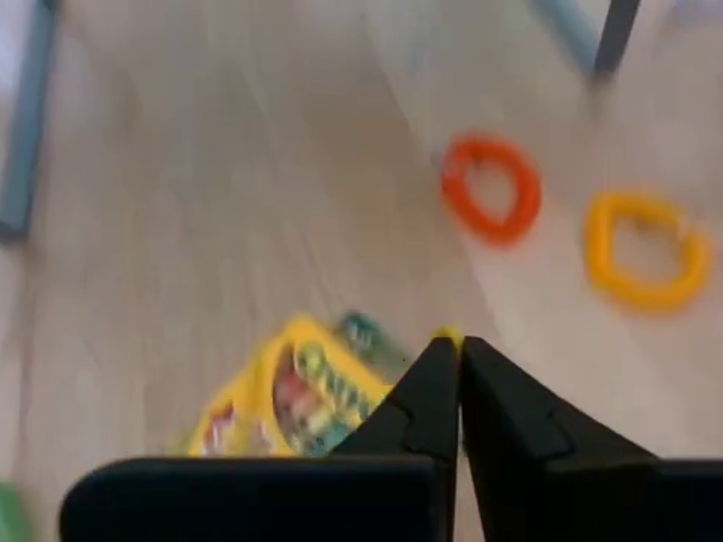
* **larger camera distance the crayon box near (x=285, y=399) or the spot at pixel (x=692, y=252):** The spot at pixel (x=692, y=252)
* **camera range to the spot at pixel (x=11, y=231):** 24.7 centimetres
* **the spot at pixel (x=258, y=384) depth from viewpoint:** 16.7 centimetres
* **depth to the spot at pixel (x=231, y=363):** 20.1 centimetres
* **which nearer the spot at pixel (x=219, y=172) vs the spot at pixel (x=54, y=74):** The spot at pixel (x=219, y=172)
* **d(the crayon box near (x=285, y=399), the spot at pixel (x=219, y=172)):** 14.0 centimetres
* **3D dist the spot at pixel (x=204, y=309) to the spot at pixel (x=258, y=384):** 6.2 centimetres
